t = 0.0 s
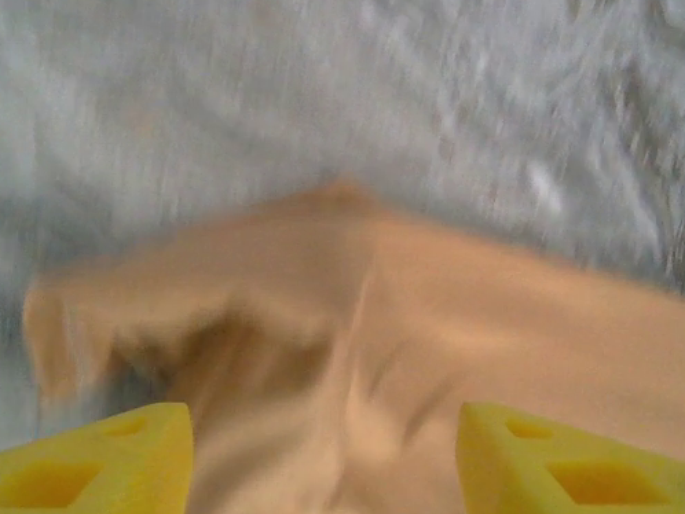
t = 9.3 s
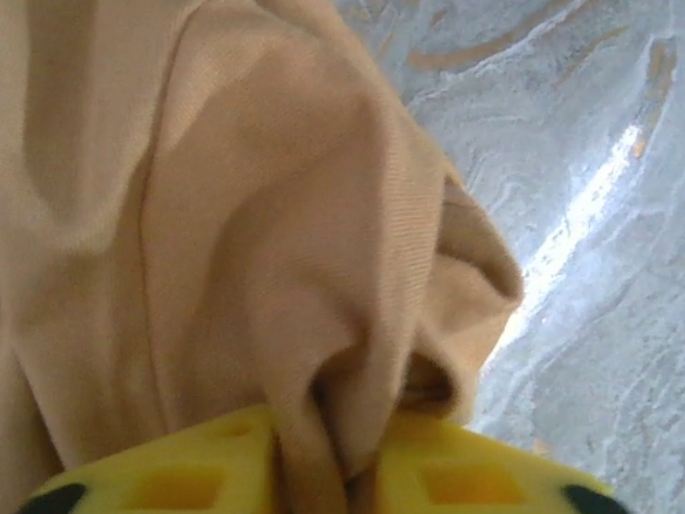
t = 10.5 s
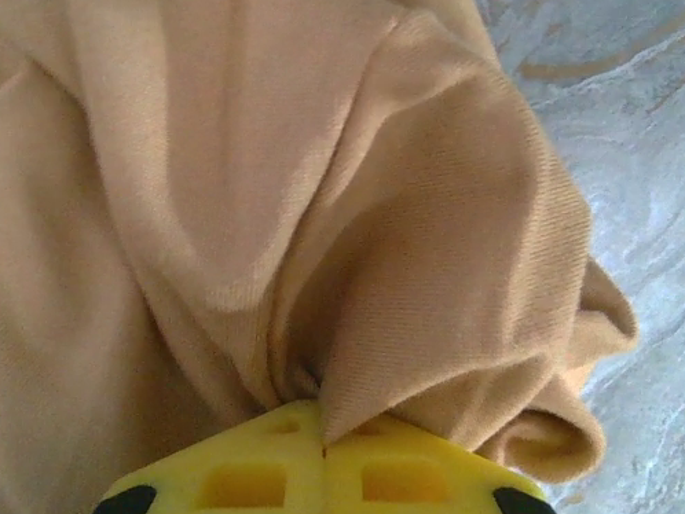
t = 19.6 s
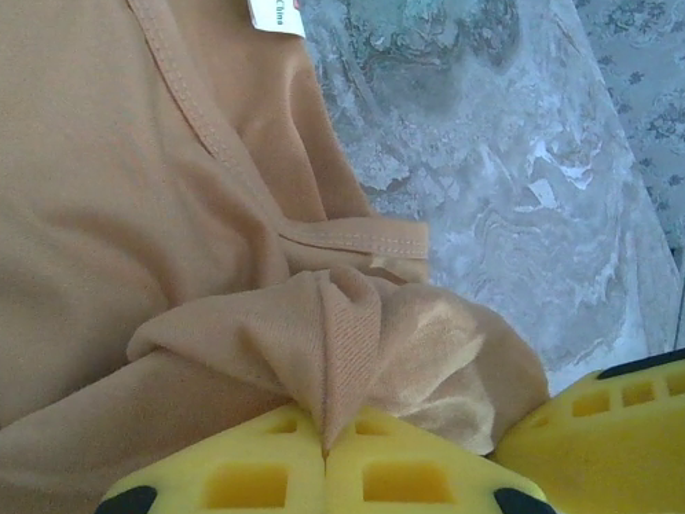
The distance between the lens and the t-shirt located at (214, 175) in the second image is 2.9 in.
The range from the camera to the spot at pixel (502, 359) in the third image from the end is 4.6 in.
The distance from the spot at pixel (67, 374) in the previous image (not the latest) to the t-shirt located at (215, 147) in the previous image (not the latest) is 1.5 in.
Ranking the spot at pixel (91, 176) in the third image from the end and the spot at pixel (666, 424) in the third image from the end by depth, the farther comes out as the spot at pixel (666, 424) in the third image from the end.
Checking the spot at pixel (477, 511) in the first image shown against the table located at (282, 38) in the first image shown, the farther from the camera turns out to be the table located at (282, 38) in the first image shown.
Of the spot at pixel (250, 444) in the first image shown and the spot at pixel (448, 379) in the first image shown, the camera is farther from the spot at pixel (448, 379) in the first image shown.
